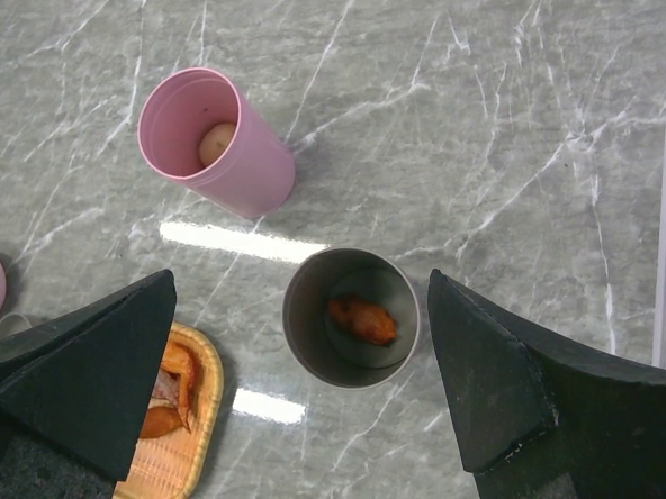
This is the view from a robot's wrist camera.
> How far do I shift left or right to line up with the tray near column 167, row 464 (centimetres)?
left: 15.6 cm
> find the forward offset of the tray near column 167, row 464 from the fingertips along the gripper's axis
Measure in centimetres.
2.5 cm
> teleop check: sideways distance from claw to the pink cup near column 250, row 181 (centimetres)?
left: 6.0 cm
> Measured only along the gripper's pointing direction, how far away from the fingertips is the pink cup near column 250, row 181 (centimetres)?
23.2 cm
